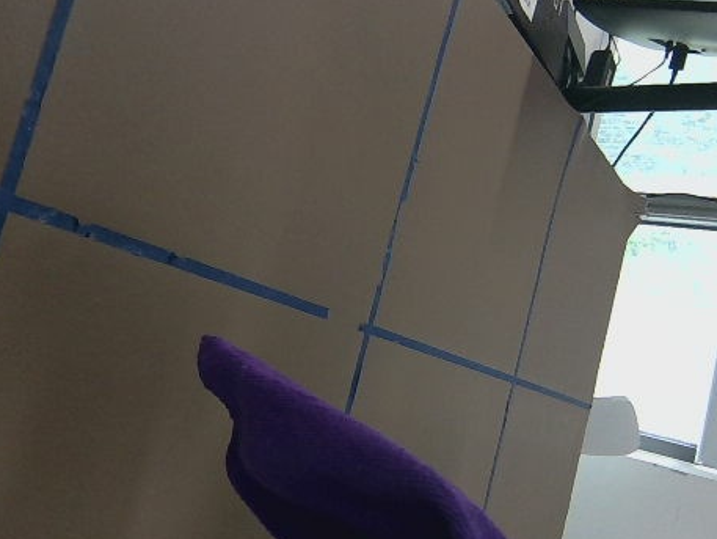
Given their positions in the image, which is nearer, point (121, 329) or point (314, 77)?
point (121, 329)

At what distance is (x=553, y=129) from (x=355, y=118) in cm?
47.8

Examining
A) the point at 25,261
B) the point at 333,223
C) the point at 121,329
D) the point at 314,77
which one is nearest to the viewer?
the point at 25,261

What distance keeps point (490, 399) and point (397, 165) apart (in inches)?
16.10

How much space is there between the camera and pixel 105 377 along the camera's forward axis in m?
0.463

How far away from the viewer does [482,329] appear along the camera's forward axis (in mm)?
936

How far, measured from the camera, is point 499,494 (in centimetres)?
106.7

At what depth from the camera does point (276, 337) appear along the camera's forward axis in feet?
1.972

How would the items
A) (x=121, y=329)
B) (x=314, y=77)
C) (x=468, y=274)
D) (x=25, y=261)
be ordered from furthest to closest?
(x=468, y=274), (x=314, y=77), (x=121, y=329), (x=25, y=261)

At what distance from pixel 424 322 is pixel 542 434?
1.566 feet

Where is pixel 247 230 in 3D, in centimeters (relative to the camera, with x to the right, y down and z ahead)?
(-8.5, -3.0, 55.4)

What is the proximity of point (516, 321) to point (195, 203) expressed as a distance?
2.059 feet

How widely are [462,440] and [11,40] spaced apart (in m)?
0.721

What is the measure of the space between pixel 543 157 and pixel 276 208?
55.7cm

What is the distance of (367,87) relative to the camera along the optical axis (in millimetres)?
658

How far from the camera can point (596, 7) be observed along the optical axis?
0.937 m

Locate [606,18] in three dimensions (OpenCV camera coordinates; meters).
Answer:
(0.324, -0.330, 0.979)

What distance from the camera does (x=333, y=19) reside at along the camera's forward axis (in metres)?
0.605

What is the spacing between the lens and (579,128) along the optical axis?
112.5 centimetres

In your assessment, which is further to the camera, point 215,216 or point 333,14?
point 333,14

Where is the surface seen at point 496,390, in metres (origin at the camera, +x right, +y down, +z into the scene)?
(0.187, 0.164, 1.003)

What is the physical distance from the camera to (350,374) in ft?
2.298

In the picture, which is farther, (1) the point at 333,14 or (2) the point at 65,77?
(1) the point at 333,14
